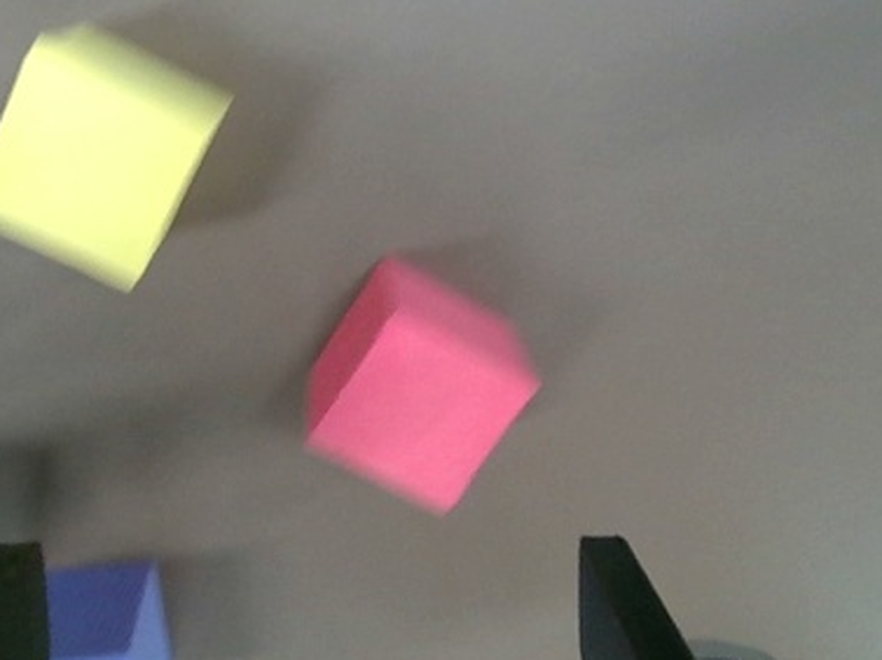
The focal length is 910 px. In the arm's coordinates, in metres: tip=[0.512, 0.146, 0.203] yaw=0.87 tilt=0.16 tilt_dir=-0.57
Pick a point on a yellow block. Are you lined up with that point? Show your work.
Yellow block: at (97, 153)
Going straight down, the gripper lands at: (330, 233)
Error right in the image ≈ -0.073 m
Error up in the image ≈ 0.046 m
Image right, in the arm's axes = (cos(yaw), sin(yaw)) = (cos(0.87), sin(0.87)) = (0.645, 0.764)
Image up, in the arm's axes = (-sin(yaw), cos(yaw)) = (-0.764, 0.645)
Move = error right × image right + error up × image up = -0.073 × (0.645, 0.764) + 0.046 × (-0.764, 0.645) = (-0.082, -0.026) m
New position = tip + move = (0.512, 0.146) + (-0.082, -0.026) = (0.430, 0.120) m
Length of the move = √((-0.082)² + (-0.026)²) = 0.086 m
Lined up (within 0.02 m)? 0.086 ≥ 0.02, so no
